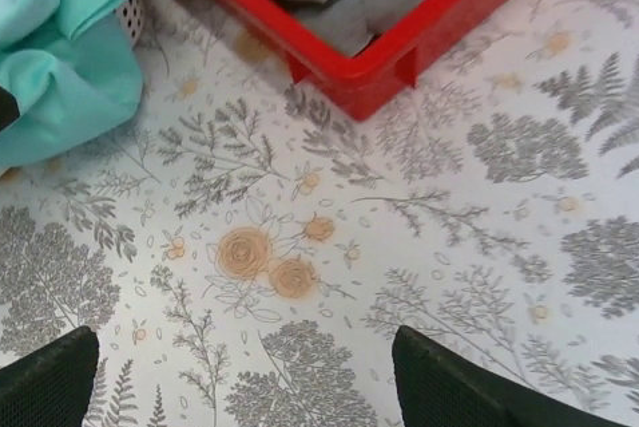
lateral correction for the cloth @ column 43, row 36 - left
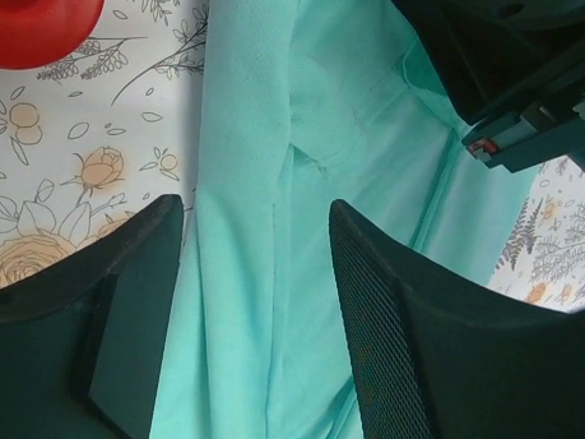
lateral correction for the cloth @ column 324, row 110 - right
